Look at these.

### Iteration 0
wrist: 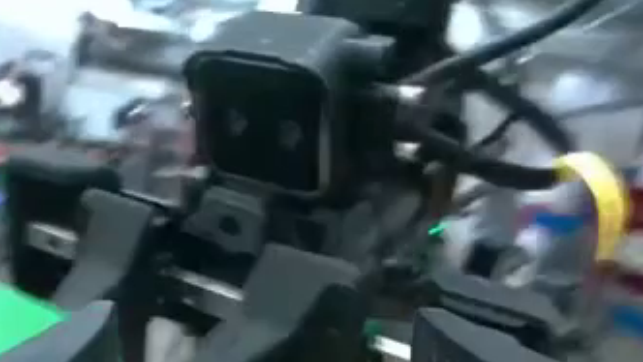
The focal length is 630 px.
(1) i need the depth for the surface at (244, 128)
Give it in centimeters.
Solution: Approx. 20.2 cm.

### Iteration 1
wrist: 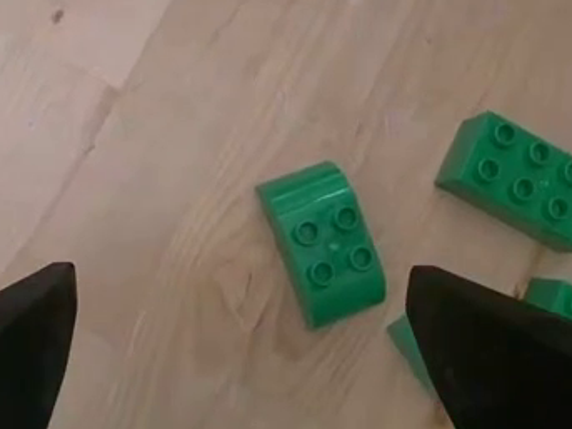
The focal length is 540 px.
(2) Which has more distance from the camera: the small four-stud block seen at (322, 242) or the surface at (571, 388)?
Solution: The small four-stud block seen at (322, 242).
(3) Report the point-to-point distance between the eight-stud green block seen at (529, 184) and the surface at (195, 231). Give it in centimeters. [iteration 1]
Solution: Approx. 13.5 cm.

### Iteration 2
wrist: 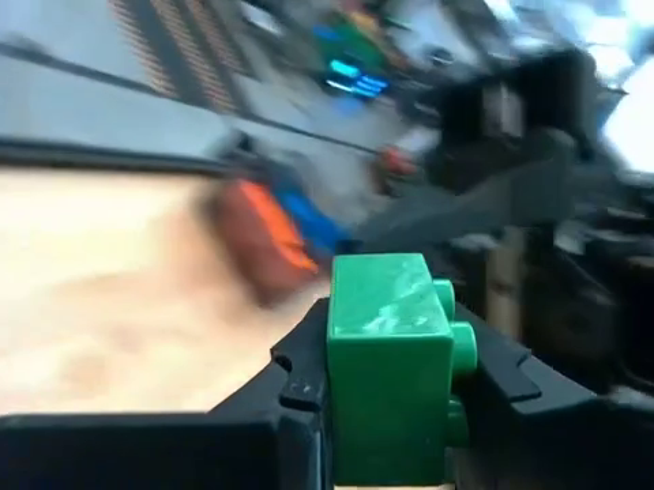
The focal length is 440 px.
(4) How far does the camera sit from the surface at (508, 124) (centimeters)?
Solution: Approx. 16.4 cm.
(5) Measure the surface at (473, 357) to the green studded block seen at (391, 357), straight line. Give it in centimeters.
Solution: Approx. 1.4 cm.
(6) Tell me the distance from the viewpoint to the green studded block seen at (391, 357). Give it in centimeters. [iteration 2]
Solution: Approx. 6.7 cm.
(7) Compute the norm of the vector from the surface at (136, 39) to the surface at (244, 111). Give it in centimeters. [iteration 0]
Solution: Approx. 518.0 cm.
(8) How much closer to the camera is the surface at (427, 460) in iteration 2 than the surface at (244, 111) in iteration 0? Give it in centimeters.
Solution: 12.6 cm.
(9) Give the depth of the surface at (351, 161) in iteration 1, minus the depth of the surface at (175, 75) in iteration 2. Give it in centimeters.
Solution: -224.1 cm.
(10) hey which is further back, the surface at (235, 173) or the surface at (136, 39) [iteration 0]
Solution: The surface at (136, 39).
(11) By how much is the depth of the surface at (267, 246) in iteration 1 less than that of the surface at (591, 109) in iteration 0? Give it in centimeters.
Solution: 474.3 cm.
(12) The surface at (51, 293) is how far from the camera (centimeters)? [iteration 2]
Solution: Approx. 35.9 cm.
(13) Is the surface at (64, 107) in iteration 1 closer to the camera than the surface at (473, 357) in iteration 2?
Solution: No.
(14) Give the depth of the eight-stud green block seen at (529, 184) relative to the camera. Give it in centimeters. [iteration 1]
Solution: Approx. 23.5 cm.
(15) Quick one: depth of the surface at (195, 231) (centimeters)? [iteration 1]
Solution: Approx. 21.9 cm.
